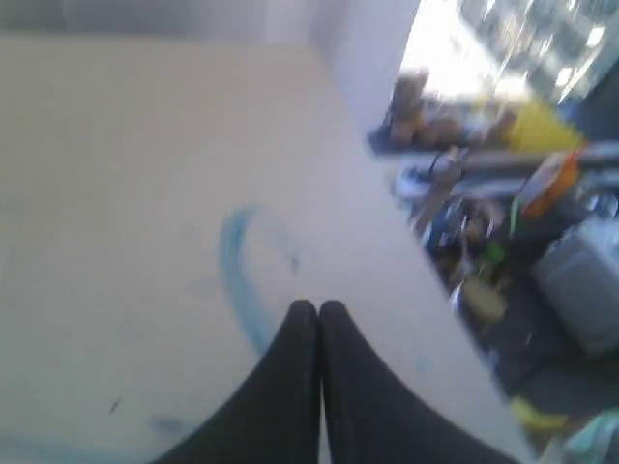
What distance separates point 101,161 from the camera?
16.9 inches

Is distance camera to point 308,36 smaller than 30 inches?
yes

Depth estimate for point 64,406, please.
11.6 inches

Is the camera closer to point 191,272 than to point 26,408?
no

